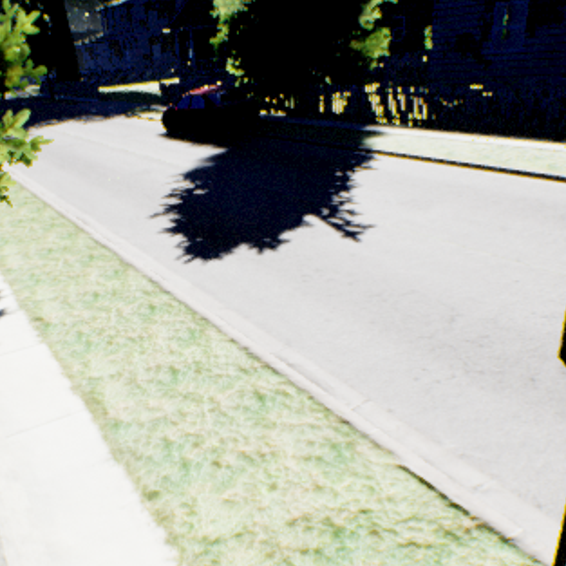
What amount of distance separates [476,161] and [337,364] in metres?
9.86

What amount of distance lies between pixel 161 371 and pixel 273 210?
21.8ft

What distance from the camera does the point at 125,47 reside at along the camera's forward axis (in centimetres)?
6729

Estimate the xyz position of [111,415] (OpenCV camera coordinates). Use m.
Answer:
(-1.69, 1.29, 5.40)

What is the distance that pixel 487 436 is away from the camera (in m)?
5.31

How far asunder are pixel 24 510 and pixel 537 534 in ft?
11.4

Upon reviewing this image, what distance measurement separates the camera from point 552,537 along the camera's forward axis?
4.28 m

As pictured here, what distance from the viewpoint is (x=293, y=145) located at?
19.3 m

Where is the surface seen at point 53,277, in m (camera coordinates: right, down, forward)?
(-3.74, -0.09, 8.91)

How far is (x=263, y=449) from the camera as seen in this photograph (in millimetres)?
4942

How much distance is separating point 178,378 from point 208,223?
6.07 metres

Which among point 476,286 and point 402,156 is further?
point 402,156

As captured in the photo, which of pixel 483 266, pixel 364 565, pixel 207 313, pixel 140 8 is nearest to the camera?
pixel 364 565

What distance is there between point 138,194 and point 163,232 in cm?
356

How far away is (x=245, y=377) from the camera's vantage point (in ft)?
19.8

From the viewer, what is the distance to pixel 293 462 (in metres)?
4.79

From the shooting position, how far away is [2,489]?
341 centimetres

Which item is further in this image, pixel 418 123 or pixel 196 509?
pixel 418 123

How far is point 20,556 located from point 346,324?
501 centimetres

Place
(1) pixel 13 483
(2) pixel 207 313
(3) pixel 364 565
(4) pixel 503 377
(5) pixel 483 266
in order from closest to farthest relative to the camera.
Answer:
(1) pixel 13 483, (3) pixel 364 565, (4) pixel 503 377, (2) pixel 207 313, (5) pixel 483 266

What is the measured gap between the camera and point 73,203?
45.7ft

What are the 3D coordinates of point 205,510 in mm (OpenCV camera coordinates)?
(-601, 1727, 4264)

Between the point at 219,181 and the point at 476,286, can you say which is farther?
the point at 219,181
